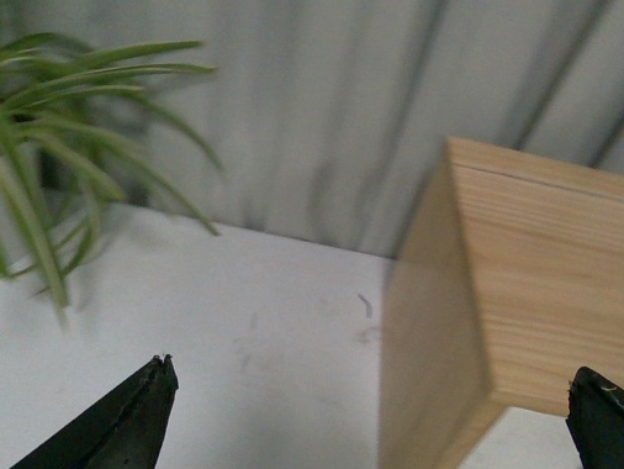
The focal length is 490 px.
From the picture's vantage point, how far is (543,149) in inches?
18.65

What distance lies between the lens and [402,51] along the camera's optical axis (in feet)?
1.450

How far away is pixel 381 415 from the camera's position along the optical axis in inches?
17.04

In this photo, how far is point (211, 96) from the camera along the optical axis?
500 mm

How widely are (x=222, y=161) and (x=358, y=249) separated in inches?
7.79

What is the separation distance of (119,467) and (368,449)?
1.244 feet

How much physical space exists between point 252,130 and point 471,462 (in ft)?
1.244

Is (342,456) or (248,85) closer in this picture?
(342,456)

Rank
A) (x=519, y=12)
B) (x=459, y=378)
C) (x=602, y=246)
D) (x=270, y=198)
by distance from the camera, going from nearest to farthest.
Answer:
1. (x=459, y=378)
2. (x=602, y=246)
3. (x=519, y=12)
4. (x=270, y=198)

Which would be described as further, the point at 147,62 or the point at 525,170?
the point at 147,62

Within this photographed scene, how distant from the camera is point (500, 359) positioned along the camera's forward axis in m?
0.238

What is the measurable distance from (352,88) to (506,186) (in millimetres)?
175

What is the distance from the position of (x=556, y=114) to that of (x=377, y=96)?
0.164 metres

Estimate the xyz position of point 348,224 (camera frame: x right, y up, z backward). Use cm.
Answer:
(4.4, 1.2, -59.0)

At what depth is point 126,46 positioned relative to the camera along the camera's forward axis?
1.575 ft

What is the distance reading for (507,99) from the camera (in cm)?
44.7

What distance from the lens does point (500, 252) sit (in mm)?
309

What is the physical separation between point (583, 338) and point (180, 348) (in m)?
0.344

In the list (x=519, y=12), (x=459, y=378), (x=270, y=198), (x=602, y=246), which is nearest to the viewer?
(x=459, y=378)

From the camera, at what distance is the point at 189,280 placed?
1.742 feet

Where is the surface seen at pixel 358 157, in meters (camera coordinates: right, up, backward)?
(0.049, 0.080, -0.521)

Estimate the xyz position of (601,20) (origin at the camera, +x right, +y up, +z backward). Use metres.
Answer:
(0.230, 0.170, -0.393)

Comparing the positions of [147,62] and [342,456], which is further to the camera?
[147,62]
